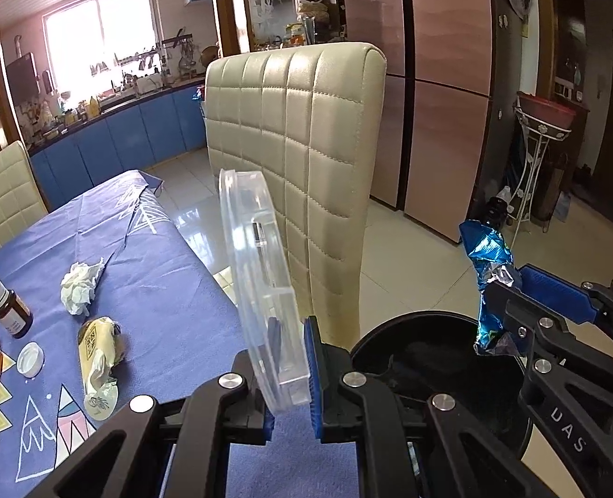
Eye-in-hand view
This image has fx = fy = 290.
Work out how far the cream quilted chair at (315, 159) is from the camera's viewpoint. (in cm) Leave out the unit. 32.0
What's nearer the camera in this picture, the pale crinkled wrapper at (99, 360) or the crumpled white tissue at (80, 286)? pale crinkled wrapper
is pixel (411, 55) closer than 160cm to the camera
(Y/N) Y
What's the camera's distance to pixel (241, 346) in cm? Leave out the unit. 21.4
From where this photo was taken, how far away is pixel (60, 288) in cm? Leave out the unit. 26.9
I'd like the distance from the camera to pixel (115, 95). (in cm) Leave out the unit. 235.7
